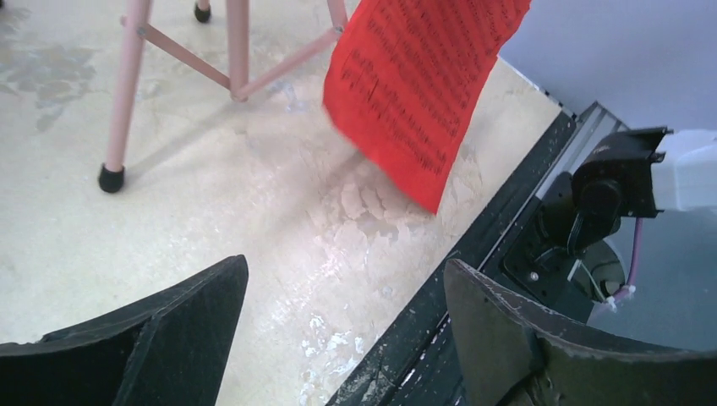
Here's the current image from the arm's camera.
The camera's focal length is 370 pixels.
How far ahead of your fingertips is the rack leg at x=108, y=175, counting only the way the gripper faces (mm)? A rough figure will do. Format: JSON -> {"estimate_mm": 149}
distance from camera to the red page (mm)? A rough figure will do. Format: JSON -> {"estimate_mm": 342}
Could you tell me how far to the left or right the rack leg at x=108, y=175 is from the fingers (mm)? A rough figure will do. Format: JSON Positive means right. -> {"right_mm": -215}
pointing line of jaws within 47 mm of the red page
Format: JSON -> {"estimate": false}
